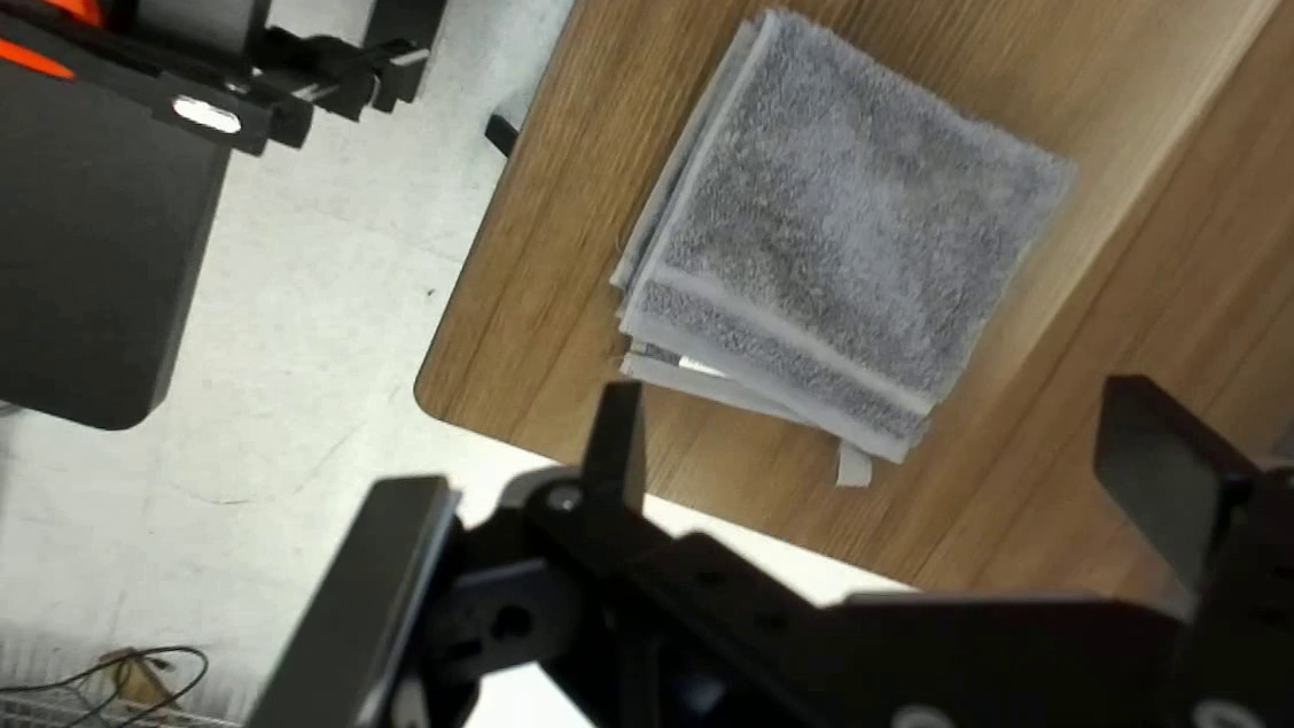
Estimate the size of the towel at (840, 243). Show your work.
Real span ≈ 17.1 cm
Edge pixels: (673, 152), (983, 322)
Span in pixels = √((983 − 673)² + (322 − 152)²) = 354 px
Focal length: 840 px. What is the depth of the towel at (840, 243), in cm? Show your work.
Depth = focal length × real span / span in pixels = 840 × 17.1 / 354 = 40.6 cm
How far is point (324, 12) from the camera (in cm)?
106.1
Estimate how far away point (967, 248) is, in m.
0.399
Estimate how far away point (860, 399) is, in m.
0.419
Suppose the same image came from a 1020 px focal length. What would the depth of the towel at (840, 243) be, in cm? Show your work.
Depth = focal length × real span / span in pixels = 1020 × 17.1 / 354 = 49.3 cm
